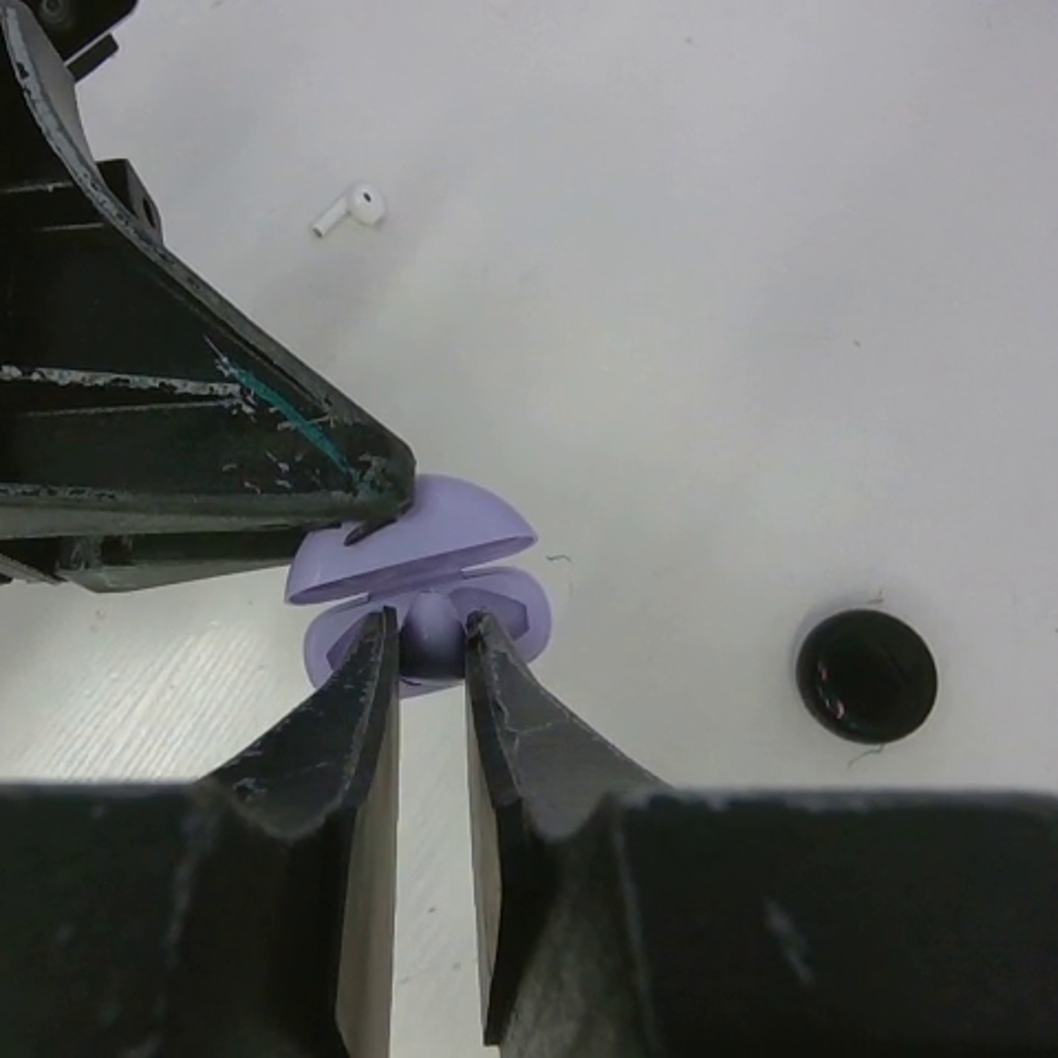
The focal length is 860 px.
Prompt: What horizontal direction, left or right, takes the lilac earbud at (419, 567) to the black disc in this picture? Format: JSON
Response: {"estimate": "right"}

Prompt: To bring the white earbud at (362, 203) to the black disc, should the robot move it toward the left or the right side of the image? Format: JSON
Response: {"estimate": "right"}

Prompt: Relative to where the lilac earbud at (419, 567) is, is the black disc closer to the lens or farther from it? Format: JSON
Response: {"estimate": "farther"}

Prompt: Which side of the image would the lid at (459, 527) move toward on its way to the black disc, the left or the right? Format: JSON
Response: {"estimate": "right"}

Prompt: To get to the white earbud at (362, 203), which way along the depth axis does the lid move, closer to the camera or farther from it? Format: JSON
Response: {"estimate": "farther"}

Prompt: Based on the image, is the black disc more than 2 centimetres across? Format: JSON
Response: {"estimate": true}

